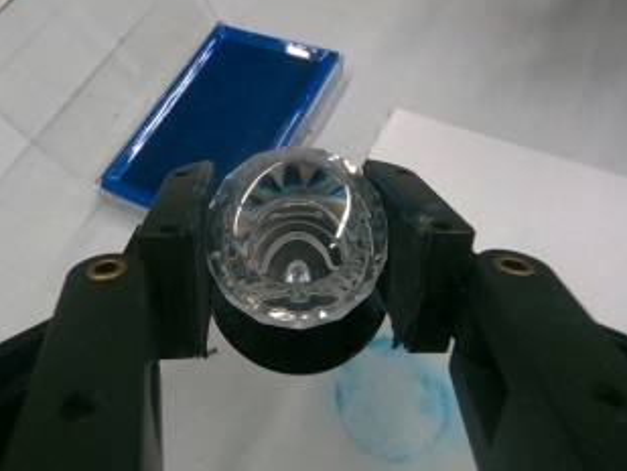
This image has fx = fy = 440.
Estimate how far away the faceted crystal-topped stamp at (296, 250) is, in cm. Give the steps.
Physical size ≈ 4.0 cm
Opposite edges: (296, 149), (296, 329)
Size in pixels = 329 - 149 = 180 px
Depth = focal length × physical size / size in pixels = 440 × 4.0 / 180 = 9.8 cm
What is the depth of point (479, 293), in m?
0.075
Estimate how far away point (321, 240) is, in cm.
9.5
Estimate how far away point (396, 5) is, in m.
0.293
